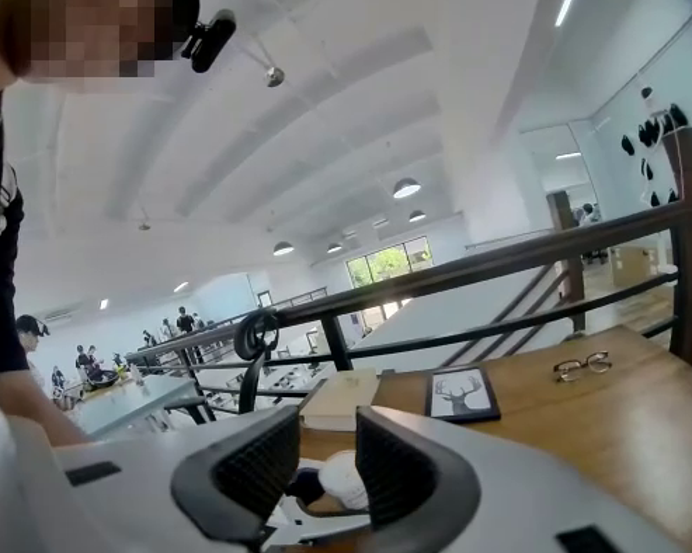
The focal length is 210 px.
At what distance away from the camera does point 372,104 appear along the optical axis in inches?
120.24

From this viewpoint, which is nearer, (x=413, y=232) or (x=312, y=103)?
(x=312, y=103)

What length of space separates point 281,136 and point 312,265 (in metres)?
3.445

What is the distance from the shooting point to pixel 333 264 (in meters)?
6.081

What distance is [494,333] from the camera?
565 mm

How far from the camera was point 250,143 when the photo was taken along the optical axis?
3049mm

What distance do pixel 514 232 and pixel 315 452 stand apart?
380.6 centimetres

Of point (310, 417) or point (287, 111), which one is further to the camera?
point (287, 111)

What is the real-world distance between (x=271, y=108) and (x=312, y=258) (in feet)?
12.790

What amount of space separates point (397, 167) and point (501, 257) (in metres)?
5.237

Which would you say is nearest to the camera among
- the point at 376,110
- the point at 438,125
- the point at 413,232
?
the point at 376,110

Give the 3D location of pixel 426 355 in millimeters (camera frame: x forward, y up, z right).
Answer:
(1937, -762, 794)

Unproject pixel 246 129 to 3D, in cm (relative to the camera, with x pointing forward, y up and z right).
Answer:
(275.7, 228.4, -146.9)

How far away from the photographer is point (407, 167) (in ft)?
16.562

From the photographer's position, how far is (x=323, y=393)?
528mm

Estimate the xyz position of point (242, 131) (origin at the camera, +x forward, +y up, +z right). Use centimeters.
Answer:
(275.1, 226.8, -153.5)

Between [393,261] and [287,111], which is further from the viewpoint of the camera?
[393,261]

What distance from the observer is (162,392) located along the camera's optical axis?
934 mm

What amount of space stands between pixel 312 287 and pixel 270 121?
4044mm

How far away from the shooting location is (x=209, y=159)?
2.990 m

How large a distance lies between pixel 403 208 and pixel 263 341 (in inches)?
231.42

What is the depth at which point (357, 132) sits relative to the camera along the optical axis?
3.652m

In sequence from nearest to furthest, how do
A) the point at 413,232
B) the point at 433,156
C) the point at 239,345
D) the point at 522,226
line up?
the point at 239,345
the point at 522,226
the point at 433,156
the point at 413,232
